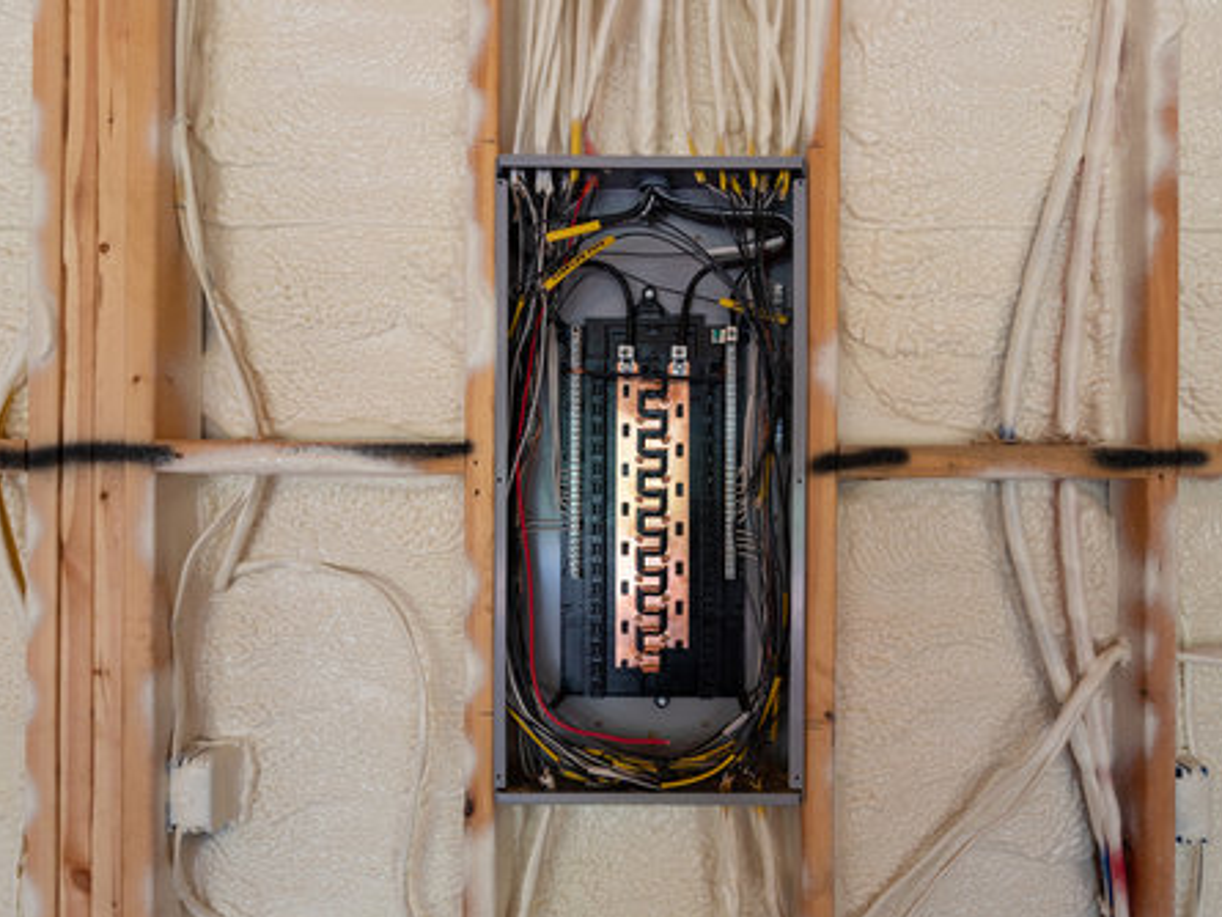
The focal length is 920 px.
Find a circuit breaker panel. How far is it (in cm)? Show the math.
Location: (649, 481)
Edges: (649, 163), (649, 794)
Apparent size = 794 - 163 = 631 px
Real size ~ 75.0 cm
Distance = focal length * real size / apparent size = 920 * 75.0 / 631 = 109.4 cm
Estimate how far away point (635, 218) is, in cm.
109.4
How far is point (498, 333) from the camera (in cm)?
102.2
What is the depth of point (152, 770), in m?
1.038
